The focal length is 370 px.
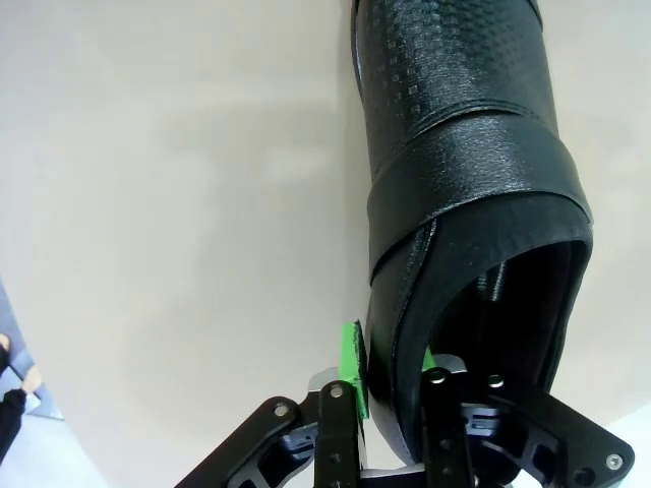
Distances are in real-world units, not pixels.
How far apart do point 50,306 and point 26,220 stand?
5.2 centimetres

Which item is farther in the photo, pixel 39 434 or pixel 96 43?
pixel 39 434

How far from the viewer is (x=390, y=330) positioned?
10.0 centimetres

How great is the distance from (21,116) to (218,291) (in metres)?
0.14

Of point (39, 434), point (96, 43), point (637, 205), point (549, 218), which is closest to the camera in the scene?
point (549, 218)

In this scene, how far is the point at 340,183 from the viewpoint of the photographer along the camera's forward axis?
0.544 ft

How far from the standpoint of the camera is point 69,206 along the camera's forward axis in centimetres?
15.2

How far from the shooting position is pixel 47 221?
0.15 m

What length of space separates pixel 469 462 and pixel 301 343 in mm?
128

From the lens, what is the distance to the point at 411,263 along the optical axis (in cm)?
9.0

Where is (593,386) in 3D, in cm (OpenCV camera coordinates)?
(23.4, 12.0, 25.0)

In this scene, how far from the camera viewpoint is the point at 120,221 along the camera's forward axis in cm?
15.9

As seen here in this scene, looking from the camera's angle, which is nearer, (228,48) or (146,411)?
(228,48)

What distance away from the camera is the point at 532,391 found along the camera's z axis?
0.09 meters

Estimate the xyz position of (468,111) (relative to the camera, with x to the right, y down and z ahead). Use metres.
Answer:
(0.037, -0.037, 0.089)

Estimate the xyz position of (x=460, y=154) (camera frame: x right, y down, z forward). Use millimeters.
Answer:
(33, -24, 86)

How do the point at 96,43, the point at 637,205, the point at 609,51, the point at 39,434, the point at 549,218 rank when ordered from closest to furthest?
the point at 549,218 < the point at 96,43 < the point at 609,51 < the point at 637,205 < the point at 39,434

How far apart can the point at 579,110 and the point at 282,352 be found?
8.52 inches

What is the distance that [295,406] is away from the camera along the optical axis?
0.10m

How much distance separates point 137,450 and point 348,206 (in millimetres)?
221

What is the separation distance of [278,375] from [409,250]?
0.14 meters

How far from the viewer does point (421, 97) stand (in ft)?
0.31

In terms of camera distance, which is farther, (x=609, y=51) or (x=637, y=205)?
(x=637, y=205)
